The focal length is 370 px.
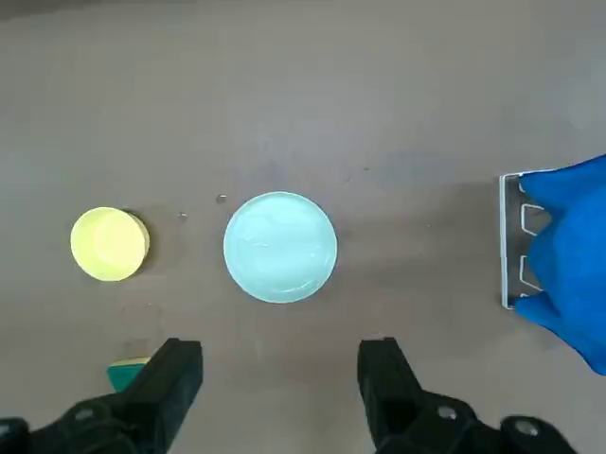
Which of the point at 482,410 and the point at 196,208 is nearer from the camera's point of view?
the point at 196,208

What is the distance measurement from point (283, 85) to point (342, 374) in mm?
497

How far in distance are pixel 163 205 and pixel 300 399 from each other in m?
0.415

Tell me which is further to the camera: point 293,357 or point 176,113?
point 293,357

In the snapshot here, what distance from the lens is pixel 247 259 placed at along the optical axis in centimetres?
61.3

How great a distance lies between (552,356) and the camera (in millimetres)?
631

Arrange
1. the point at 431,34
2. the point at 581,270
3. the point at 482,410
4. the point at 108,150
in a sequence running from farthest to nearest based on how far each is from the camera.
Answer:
the point at 482,410, the point at 108,150, the point at 431,34, the point at 581,270

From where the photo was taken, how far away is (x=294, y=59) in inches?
22.40

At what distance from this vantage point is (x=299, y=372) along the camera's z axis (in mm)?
645

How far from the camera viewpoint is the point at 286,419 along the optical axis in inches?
25.92

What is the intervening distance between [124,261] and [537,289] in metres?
0.693

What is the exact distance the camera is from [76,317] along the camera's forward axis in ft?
2.098

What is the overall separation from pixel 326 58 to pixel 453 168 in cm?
26.7

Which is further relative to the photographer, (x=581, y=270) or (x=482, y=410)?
(x=482, y=410)

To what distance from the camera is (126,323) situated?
0.639 metres

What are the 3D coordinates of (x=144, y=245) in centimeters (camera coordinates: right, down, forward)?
(-25.6, 2.3, 57.8)

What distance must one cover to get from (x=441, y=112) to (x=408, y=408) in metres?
0.566

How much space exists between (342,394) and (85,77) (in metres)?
0.684

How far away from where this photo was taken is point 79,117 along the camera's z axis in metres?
0.589

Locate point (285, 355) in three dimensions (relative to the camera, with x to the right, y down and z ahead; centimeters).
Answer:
(-3.6, 21.8, 64.1)

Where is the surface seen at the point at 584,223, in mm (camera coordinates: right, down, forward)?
(332, -9, 432)

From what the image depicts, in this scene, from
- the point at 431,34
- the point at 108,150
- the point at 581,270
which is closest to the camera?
the point at 581,270

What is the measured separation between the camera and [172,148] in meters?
0.593
